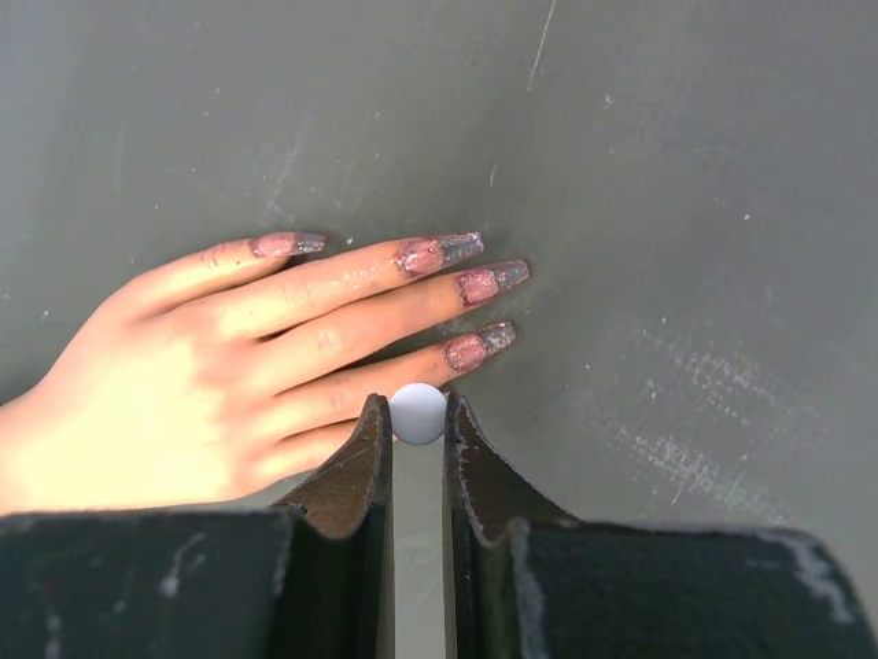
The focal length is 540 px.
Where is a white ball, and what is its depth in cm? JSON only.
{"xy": [419, 404], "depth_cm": 13.2}
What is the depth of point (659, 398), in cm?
17.0
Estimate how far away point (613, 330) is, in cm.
17.2
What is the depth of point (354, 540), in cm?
6.0
